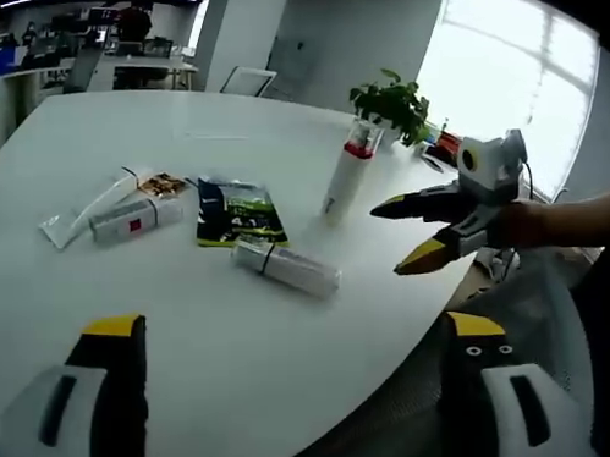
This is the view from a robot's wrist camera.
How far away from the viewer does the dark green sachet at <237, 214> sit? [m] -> 0.352 metres.
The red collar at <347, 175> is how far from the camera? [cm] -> 36.2 centimetres.
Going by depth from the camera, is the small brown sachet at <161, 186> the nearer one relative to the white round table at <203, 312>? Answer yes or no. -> No.
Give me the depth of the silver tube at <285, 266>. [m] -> 0.275 metres.
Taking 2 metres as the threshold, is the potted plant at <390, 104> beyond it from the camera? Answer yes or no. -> No.
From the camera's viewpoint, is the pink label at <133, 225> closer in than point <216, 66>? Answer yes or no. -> Yes.
